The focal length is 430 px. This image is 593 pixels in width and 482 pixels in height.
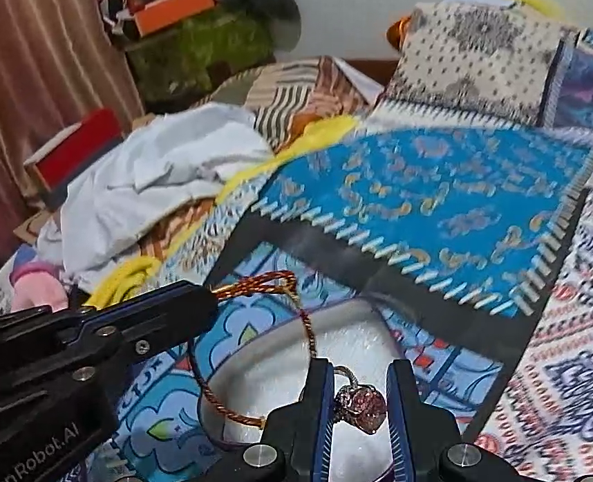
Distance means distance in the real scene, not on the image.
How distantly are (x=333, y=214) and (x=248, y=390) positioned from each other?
0.140 meters

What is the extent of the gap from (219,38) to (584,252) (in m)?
1.475

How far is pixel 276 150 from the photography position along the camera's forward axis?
0.873 meters

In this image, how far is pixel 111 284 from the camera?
55.3 centimetres

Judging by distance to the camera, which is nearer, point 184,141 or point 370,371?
point 370,371

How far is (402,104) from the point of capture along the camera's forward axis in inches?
21.48

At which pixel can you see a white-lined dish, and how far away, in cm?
(291,365), 19.3 cm

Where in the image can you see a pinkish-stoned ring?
(363, 408)

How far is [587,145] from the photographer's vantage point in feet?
1.119

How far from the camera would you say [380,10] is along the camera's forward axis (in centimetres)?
137.0

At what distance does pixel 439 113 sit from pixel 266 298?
378 mm

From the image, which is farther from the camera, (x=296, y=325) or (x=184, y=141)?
(x=184, y=141)

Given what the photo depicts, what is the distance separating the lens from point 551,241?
22.9cm

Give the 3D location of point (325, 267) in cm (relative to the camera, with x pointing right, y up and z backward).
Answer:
(1.8, -1.6, -26.1)

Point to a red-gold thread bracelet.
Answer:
[256,358]

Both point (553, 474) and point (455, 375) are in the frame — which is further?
point (455, 375)

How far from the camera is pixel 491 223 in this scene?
0.257 metres

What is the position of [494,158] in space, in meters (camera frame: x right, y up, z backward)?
(0.164, 0.072, -0.328)

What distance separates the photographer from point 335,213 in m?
0.285

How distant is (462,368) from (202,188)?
21.62 inches
